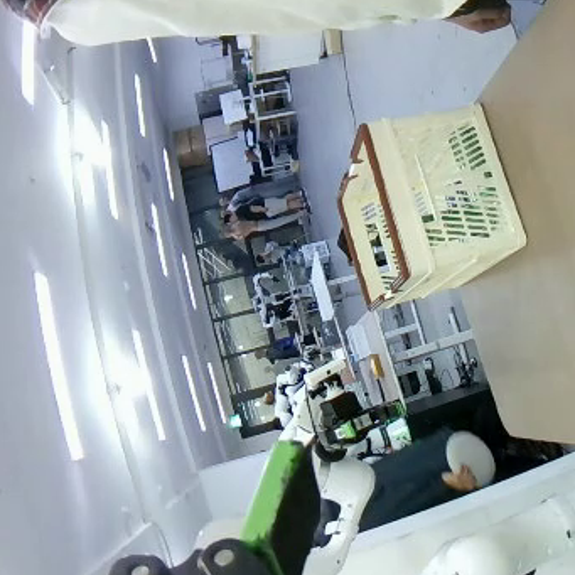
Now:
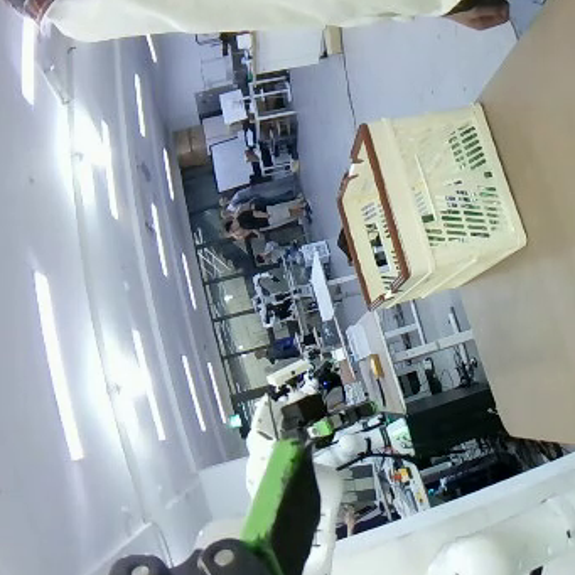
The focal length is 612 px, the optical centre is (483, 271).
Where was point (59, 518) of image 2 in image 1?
[60, 518]
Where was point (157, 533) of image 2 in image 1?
[157, 533]
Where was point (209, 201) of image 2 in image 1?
[210, 201]
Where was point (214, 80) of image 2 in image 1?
[214, 80]
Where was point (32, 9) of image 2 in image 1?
[32, 12]
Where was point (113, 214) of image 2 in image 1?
[113, 214]
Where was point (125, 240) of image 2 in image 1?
[125, 240]
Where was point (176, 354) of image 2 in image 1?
[176, 354]
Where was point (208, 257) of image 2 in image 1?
[208, 257]
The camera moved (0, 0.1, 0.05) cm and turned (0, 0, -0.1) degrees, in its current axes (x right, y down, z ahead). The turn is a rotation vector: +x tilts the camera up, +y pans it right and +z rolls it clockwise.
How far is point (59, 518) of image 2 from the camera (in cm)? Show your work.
Same point in image 1: (60, 518)
Lens distortion: too large to triangulate
Depth ≈ 233.5 cm
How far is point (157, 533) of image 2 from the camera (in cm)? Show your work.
Same point in image 1: (157, 533)
Lens distortion: too large to triangulate
Depth ≈ 356.1 cm
